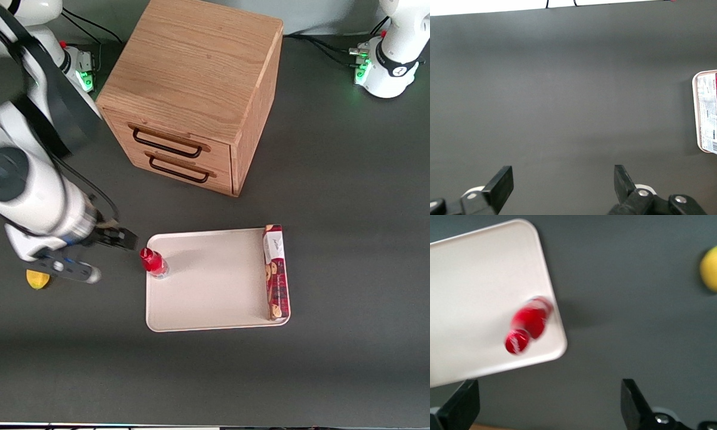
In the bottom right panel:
The tray near column 453, row 300 sits 36.0 cm from the gripper's fingertips.
